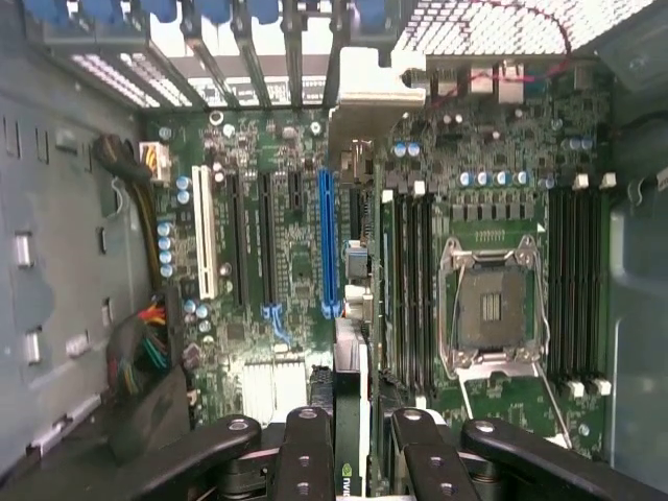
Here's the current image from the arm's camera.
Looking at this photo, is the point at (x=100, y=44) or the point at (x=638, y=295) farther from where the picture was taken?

The point at (x=638, y=295)

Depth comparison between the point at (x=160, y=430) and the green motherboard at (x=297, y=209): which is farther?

The green motherboard at (x=297, y=209)

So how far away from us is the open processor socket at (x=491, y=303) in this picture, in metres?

0.295 meters

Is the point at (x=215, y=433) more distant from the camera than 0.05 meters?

Yep

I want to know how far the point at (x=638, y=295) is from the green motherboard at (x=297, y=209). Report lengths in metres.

0.241 meters

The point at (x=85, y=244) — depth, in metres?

0.203 meters

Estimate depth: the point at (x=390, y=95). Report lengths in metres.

0.106 meters

